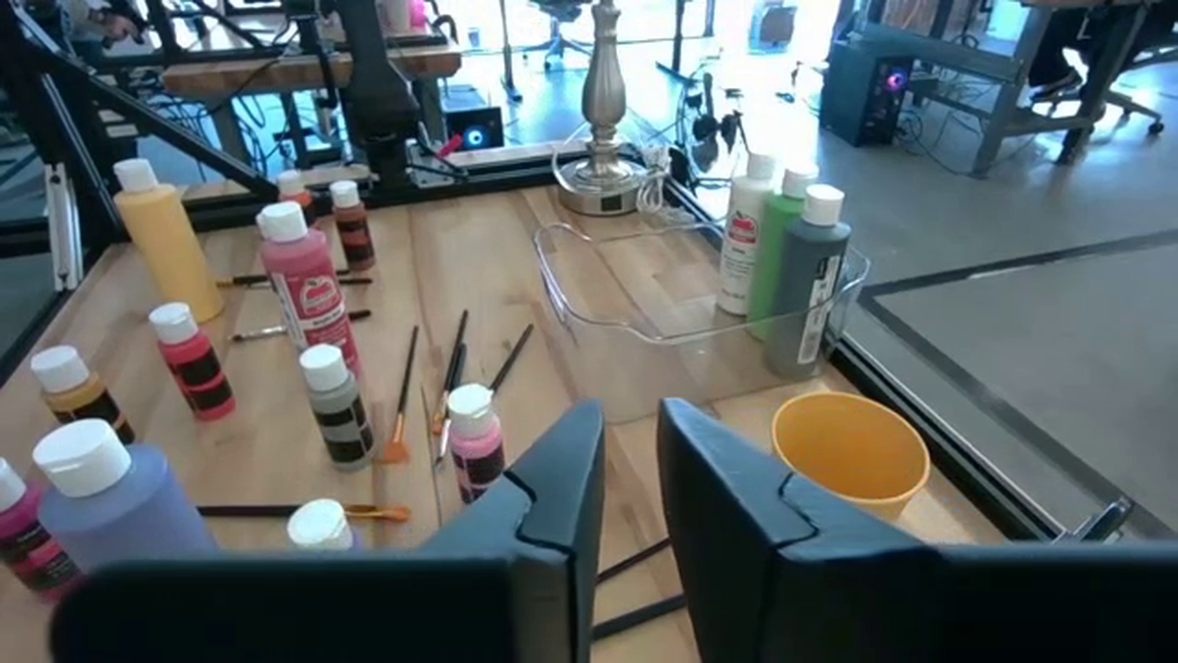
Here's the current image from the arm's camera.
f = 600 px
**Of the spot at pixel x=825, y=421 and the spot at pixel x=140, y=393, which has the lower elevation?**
the spot at pixel x=140, y=393

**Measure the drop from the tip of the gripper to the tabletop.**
26.9 cm

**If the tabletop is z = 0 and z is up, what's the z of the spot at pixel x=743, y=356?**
3.6 cm

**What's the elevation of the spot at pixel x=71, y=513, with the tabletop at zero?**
13.9 cm

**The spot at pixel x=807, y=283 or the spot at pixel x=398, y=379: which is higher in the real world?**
the spot at pixel x=807, y=283

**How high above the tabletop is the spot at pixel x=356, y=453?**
1.6 cm

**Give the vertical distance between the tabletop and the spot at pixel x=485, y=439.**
7.6 cm

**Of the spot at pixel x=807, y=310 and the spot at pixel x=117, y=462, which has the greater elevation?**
the spot at pixel x=117, y=462

